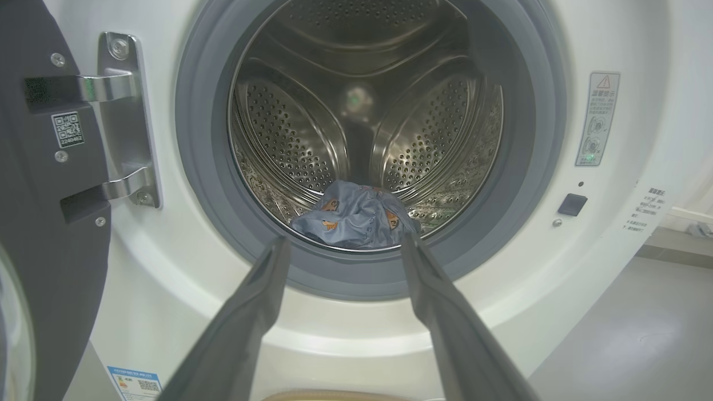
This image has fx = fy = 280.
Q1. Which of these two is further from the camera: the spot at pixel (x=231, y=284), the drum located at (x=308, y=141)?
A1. the drum located at (x=308, y=141)

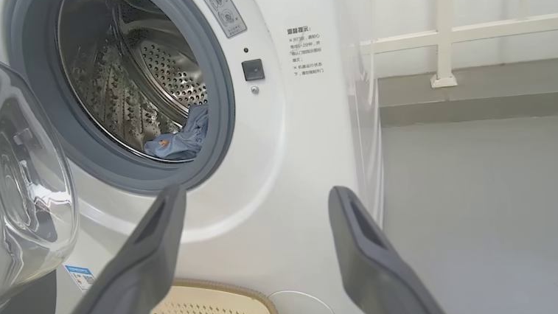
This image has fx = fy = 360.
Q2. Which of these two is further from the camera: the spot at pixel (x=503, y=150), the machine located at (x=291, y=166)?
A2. the spot at pixel (x=503, y=150)

